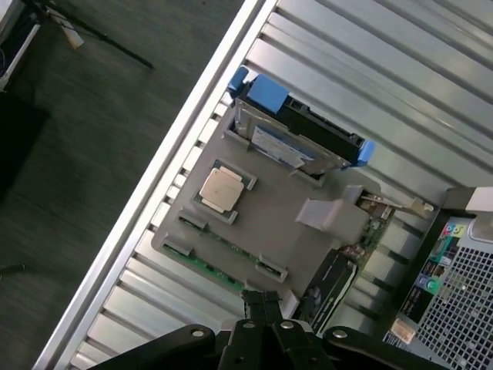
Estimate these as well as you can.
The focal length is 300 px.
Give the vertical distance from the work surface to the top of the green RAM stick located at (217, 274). It reaches 34 mm.
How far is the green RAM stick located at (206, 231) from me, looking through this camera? 355 mm, roughly.
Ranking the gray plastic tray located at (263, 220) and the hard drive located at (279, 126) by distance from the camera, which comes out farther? The gray plastic tray is the farther one.
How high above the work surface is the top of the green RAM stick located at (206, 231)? It reaches 30 mm.
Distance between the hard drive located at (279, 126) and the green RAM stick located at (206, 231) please Best guess: 172 mm.
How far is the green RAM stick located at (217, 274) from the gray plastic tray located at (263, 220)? I get 84 mm.
